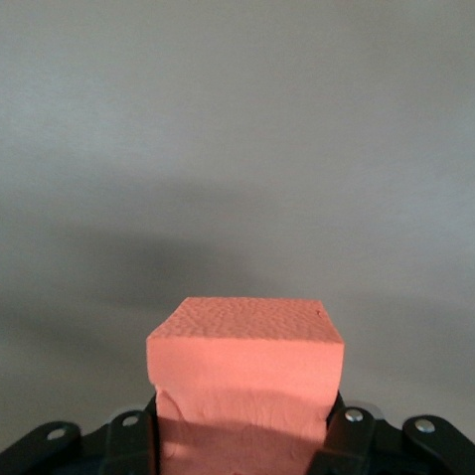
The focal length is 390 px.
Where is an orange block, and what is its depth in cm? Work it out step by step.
Position in the image: (244, 370)
Opposite edges: (156, 387), (337, 387)
Apparent size = 337 - 156 = 181 px
Real size ≈ 5.2 cm
Depth = focal length × real size / apparent size = 390 × 5.2 / 181 = 11.2 cm
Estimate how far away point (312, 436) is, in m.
0.112
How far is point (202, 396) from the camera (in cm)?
11.1
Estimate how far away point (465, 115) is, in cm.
30.6
